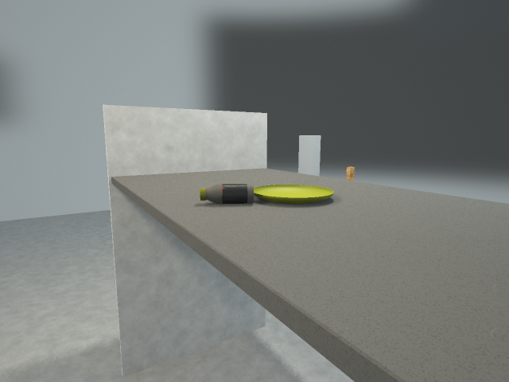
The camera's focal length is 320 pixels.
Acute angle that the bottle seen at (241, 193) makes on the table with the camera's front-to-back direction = 84°
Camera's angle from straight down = 81°
